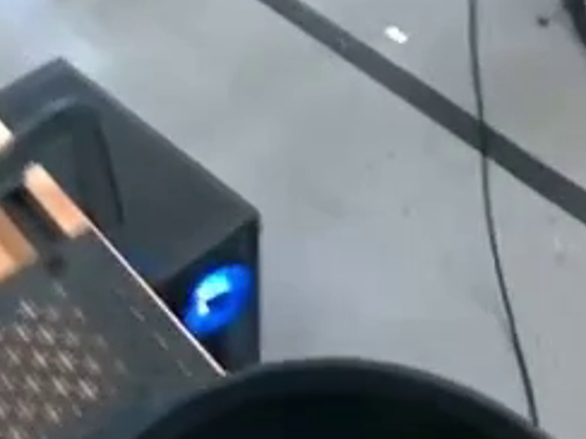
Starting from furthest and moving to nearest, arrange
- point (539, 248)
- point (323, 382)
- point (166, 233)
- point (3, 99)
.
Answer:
point (539, 248)
point (3, 99)
point (166, 233)
point (323, 382)

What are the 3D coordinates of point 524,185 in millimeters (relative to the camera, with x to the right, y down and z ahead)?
(470, -65, 1737)

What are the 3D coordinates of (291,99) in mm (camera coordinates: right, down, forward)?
(-13, -279, 1894)

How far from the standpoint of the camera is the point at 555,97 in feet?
6.277

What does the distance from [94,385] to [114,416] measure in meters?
0.016

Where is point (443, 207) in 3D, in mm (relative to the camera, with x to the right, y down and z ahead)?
(300, -20, 1699)

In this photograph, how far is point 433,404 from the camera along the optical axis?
0.065 metres

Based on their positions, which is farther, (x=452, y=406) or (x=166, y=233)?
(x=166, y=233)

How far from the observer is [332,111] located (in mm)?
1872

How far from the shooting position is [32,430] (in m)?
0.281

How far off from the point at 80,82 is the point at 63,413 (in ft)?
3.104

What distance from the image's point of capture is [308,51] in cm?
200.6

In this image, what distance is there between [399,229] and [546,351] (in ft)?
1.211

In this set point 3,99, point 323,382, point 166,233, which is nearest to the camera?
point 323,382

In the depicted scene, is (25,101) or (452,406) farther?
(25,101)

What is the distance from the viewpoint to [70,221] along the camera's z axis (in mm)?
523

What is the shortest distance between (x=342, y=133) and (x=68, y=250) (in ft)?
4.976

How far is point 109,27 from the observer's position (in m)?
2.067

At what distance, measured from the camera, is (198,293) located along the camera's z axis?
1.007m

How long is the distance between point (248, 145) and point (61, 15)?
716mm

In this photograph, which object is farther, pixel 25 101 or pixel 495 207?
pixel 495 207

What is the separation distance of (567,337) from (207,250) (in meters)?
0.831

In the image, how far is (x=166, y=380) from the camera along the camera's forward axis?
29.8 cm
